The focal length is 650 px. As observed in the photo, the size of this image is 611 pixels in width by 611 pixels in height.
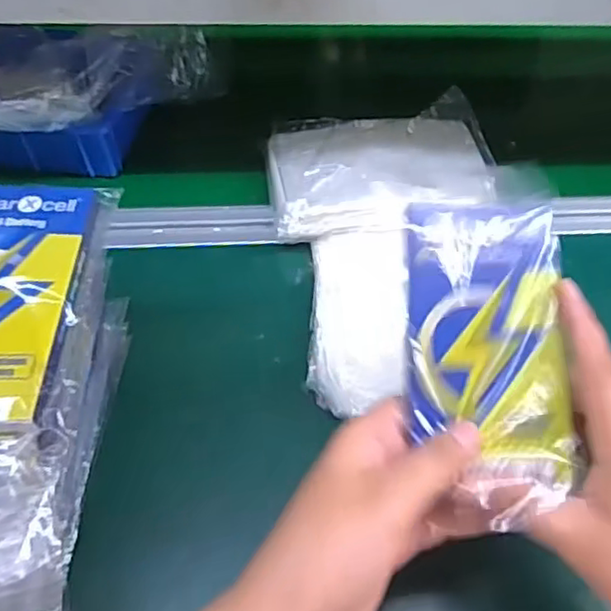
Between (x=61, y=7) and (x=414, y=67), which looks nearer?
(x=61, y=7)

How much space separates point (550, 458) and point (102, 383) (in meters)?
0.273

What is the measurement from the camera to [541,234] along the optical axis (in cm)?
32.1

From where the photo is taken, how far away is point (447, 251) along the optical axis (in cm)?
31.5

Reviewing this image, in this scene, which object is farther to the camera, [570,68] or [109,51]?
[570,68]

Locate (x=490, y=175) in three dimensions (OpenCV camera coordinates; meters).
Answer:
(0.161, -0.113, 0.530)

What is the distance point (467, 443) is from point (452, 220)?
0.106 meters

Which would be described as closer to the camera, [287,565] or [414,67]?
[287,565]

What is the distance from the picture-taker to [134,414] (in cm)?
45.6

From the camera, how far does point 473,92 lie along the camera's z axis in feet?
2.949

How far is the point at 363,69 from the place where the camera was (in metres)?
0.961

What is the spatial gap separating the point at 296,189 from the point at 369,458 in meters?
0.264

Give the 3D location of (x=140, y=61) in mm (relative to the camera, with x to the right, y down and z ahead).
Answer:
(-126, -193, 499)

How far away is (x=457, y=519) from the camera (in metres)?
0.328

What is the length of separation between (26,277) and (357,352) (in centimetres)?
21.7

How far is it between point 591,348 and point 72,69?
0.413 metres

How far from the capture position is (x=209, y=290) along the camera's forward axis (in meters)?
0.503

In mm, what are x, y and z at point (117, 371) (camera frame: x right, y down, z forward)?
(-121, 39, 459)

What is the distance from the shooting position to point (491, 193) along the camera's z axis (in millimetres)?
516

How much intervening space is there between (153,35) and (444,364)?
0.351 m

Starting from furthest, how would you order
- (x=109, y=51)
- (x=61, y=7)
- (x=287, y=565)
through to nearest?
(x=109, y=51) > (x=61, y=7) > (x=287, y=565)

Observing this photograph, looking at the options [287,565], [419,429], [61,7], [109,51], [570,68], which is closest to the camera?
[287,565]

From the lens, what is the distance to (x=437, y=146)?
550 mm
